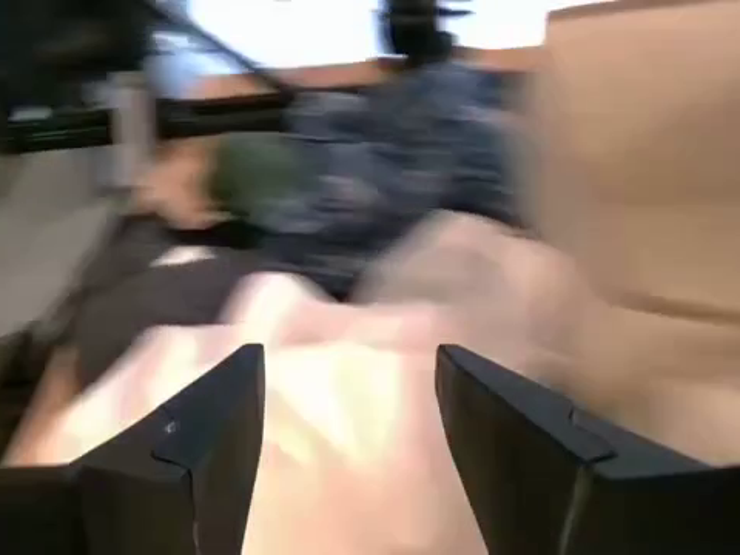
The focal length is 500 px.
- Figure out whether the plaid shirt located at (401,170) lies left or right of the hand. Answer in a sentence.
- Compared with the jaws, the plaid shirt located at (401,170) is off to the right.
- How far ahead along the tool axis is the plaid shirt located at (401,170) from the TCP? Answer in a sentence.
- The fingertips would draw even with the plaid shirt located at (401,170) after a forward move of 31.0 centimeters.
